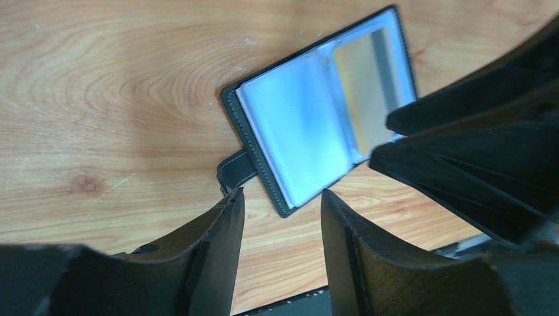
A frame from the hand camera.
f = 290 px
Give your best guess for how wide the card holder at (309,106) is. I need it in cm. 10.0 cm
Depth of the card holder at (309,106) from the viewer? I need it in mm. 198 mm
